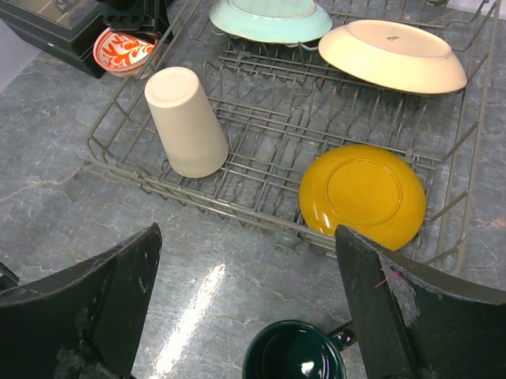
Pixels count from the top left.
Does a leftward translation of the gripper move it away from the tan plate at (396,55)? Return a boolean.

true

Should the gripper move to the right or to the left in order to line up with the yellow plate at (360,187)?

right

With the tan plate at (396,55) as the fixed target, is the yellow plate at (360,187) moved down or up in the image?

up

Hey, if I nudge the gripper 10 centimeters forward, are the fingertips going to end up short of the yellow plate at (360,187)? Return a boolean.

true

